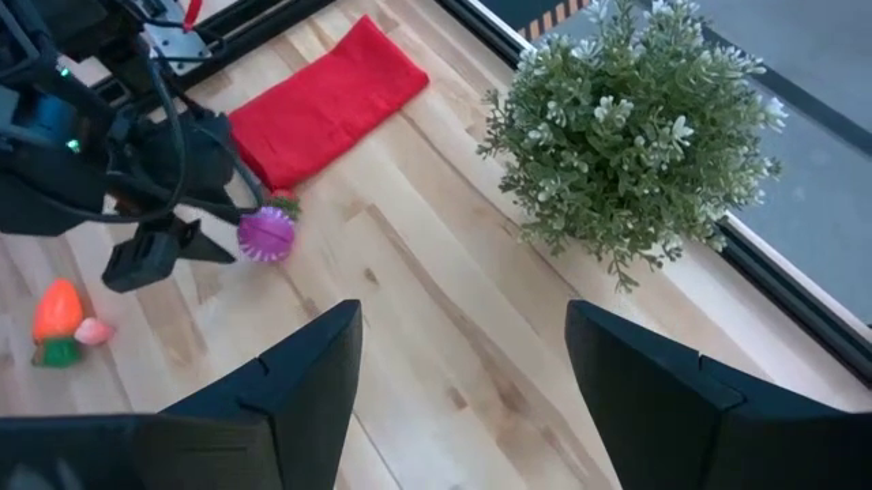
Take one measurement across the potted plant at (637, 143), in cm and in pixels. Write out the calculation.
True span ≈ 16.0 cm
Opposite edges: (527, 49), (723, 217)
Span in pixels = √((723 - 527)² + (217 - 49)²) = 258 px
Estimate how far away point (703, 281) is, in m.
0.41
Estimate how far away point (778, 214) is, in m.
1.34
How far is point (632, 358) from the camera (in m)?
0.08
